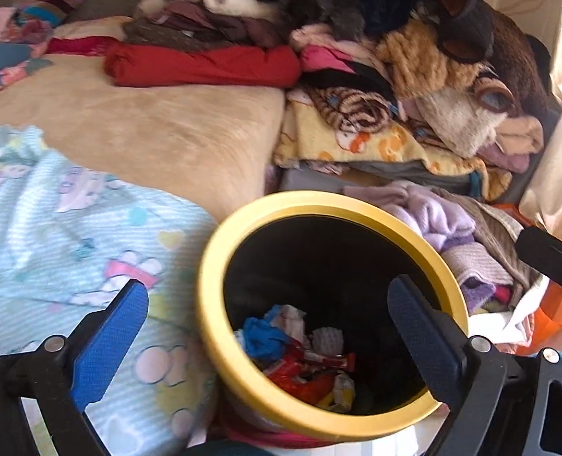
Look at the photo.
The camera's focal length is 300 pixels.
Taking the spot at 123,154 as the reference, how far behind it is the beige cover seen at 149,128 in depth? Give it in mm.
74

Does the spot at 106,130 sit beyond the 250 mm mark from the camera? Yes or no?
yes

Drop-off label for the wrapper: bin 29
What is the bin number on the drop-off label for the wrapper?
29

Checking: how far is the spot at 432,11 from my camera right now? Give it in mm.
537

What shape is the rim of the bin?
Round

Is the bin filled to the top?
No

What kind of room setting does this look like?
A bedroom or living area

How far off is the spot at 154,403 from whoever took this picture? Give it in mm.
181

